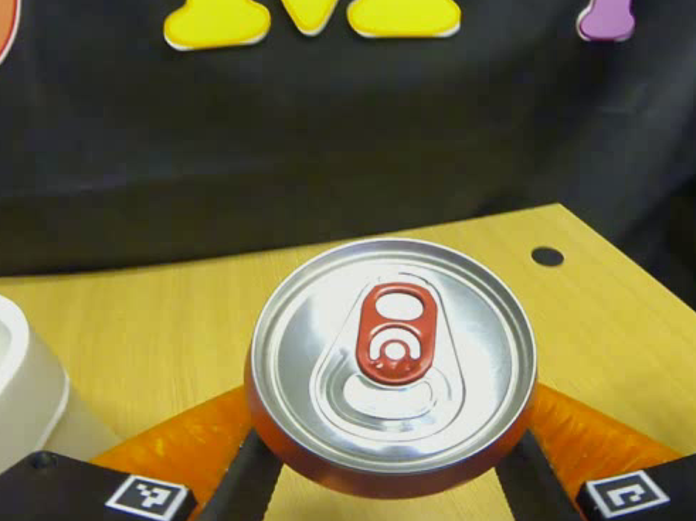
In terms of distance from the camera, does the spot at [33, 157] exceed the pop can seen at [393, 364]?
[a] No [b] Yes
b
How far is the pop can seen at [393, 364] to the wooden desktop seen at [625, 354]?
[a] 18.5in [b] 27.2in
a
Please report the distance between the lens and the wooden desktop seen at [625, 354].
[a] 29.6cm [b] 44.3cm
b
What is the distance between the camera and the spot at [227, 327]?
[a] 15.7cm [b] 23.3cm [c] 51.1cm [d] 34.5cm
c
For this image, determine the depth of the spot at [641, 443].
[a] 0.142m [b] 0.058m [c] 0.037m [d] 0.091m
d
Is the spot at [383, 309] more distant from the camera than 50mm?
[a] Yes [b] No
a
